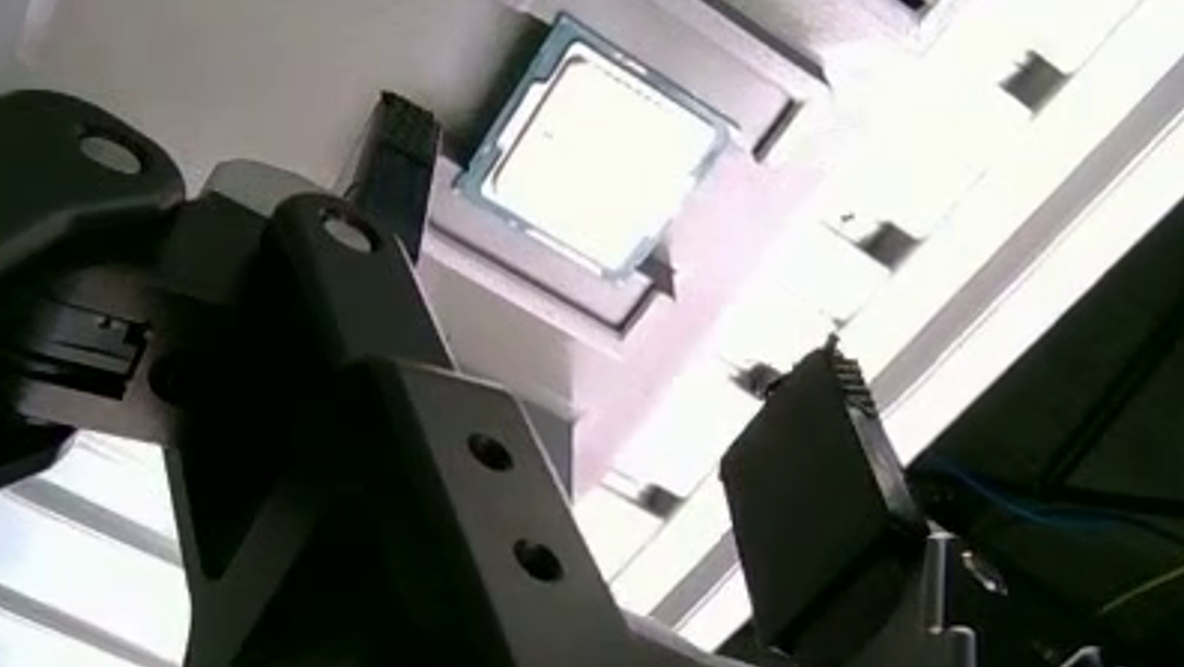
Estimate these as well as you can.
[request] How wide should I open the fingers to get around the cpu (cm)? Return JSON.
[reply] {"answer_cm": 3.7}
